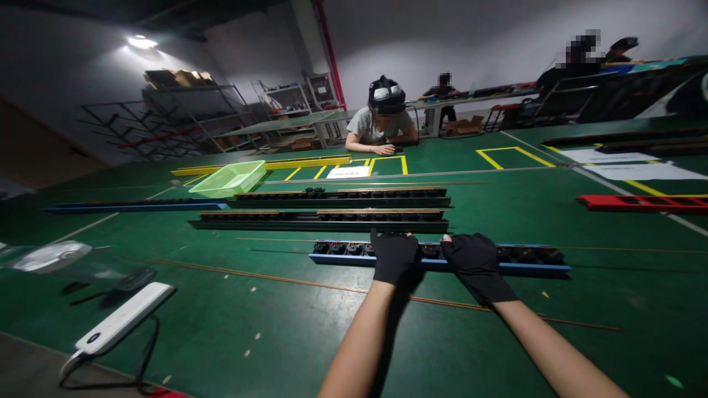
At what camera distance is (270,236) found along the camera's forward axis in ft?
1.88

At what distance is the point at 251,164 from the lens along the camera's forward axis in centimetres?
116.2

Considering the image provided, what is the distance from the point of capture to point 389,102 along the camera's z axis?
34.65 inches

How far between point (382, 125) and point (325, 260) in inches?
44.28

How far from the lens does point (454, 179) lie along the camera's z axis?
682 mm

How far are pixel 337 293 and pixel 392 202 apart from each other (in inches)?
14.29

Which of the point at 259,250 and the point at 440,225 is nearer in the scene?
the point at 440,225

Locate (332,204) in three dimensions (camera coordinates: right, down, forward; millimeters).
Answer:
(-92, 30, 621)

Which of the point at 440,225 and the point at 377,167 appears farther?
the point at 377,167

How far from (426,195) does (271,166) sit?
0.97m

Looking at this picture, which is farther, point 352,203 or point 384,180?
point 384,180

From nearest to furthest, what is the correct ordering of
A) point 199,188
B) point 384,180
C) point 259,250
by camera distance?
point 259,250
point 384,180
point 199,188

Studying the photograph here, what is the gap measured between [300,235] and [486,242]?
1.602ft

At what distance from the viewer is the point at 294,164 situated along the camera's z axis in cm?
107.4

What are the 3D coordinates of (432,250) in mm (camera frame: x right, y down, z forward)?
(156, 147, 362)

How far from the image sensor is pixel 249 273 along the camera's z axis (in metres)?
0.46

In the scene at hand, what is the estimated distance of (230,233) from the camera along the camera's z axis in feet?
2.02

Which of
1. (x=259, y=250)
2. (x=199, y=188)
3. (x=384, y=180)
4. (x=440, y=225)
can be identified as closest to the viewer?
(x=440, y=225)

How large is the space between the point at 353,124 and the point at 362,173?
1.625 ft

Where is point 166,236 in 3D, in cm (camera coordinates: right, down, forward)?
(-73.9, 19.7, 66.7)

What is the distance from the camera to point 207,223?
64.2cm

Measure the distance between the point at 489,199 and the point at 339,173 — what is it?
2.168 ft

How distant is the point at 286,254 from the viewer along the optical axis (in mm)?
494
